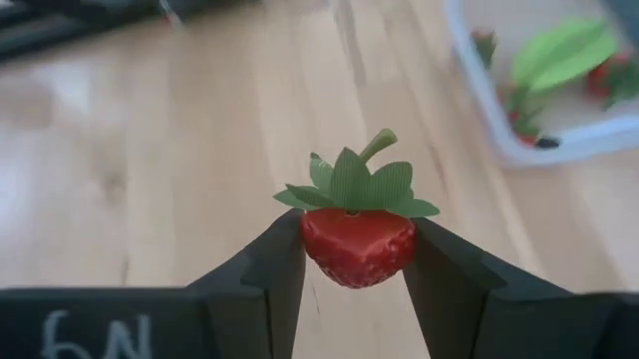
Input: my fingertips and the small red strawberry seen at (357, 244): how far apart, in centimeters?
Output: 2.2 cm
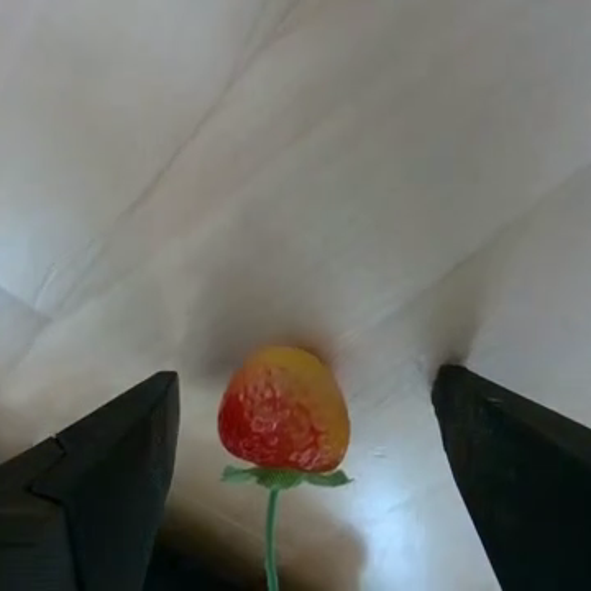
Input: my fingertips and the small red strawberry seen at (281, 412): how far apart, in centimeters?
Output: 1.6 cm
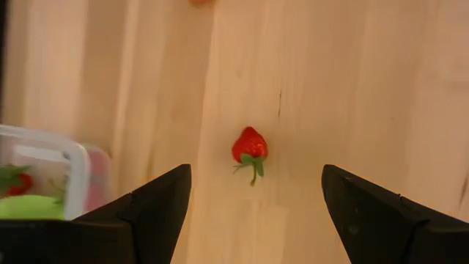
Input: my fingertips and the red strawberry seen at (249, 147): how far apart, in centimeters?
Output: 10.5 cm
